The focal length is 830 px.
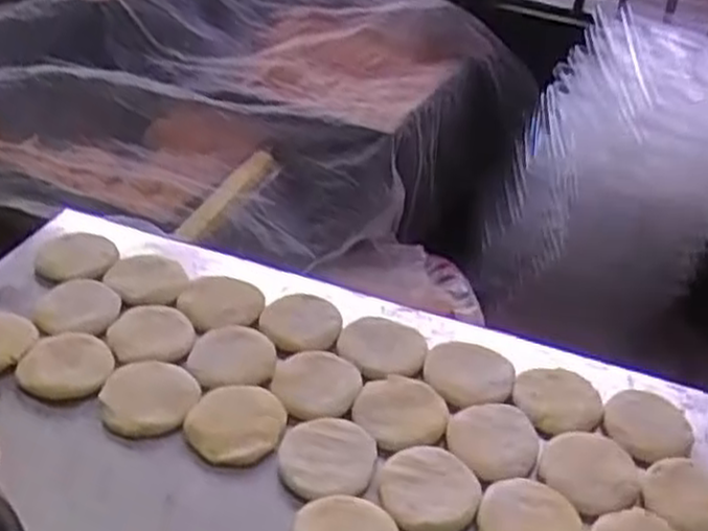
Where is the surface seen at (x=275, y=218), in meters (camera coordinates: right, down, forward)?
(-0.102, -0.061, 1.078)

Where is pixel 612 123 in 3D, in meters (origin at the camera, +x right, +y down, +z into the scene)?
(0.324, -0.178, 1.037)

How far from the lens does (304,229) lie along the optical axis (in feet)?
3.542

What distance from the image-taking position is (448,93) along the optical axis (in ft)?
4.198

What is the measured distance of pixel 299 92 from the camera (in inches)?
47.50

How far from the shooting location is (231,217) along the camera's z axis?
101.7 centimetres

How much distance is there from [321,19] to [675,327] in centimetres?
81.9

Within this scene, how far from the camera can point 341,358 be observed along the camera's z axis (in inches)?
31.28

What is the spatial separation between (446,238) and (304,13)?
1.532ft

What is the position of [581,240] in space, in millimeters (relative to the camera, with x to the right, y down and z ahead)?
(312, -34, 1132)

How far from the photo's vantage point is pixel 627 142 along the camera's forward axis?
3.446ft

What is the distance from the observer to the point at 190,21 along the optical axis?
1.324 m

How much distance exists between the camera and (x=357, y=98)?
121.2cm

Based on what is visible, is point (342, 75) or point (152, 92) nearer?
point (152, 92)

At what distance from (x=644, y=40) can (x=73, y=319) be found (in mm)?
807

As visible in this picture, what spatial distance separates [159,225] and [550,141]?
2.008ft

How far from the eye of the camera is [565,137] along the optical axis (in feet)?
3.961

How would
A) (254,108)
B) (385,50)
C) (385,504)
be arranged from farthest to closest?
(385,50) > (254,108) > (385,504)

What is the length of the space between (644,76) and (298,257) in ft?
1.563

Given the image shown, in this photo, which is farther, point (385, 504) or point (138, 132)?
point (138, 132)

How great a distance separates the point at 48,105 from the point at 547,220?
714mm

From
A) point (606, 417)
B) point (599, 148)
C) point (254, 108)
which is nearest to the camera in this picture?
point (606, 417)

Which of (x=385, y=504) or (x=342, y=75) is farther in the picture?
(x=342, y=75)
